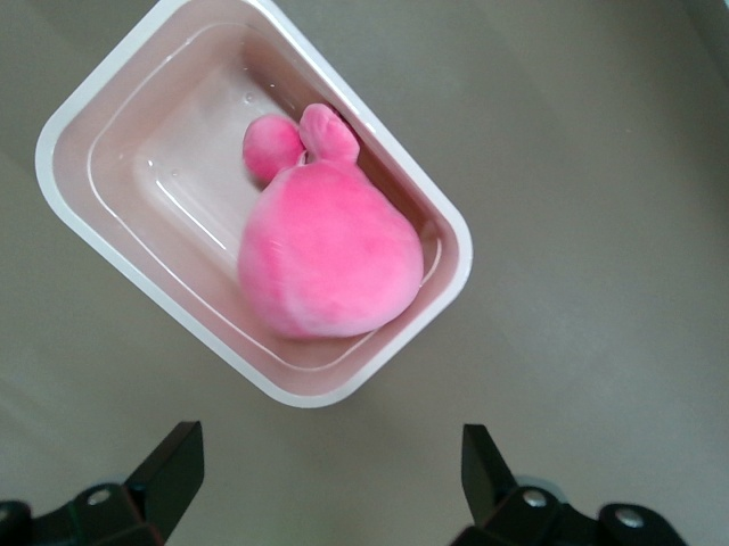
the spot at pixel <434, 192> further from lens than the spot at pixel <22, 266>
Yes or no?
no
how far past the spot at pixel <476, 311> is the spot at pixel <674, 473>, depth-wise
By about 106mm.
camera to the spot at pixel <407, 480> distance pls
It's 610mm away.
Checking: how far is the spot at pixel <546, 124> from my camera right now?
517mm from the camera.
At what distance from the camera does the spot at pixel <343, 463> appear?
About 591mm from the camera.
